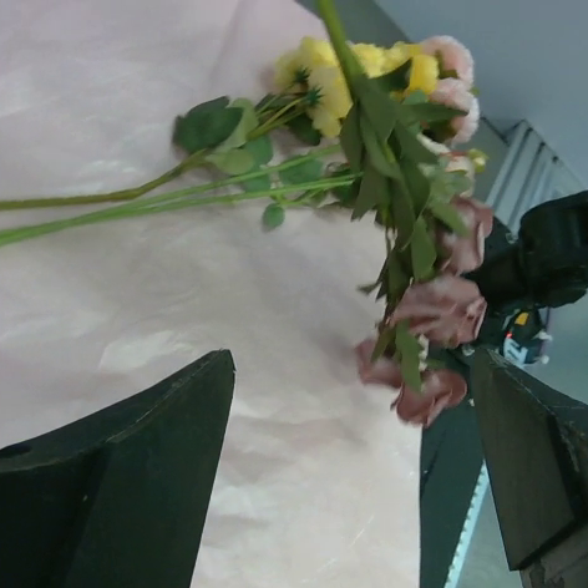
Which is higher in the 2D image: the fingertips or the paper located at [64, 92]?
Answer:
the paper located at [64, 92]
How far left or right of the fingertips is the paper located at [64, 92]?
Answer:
left 21.2 centimetres
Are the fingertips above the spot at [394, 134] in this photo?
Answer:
no
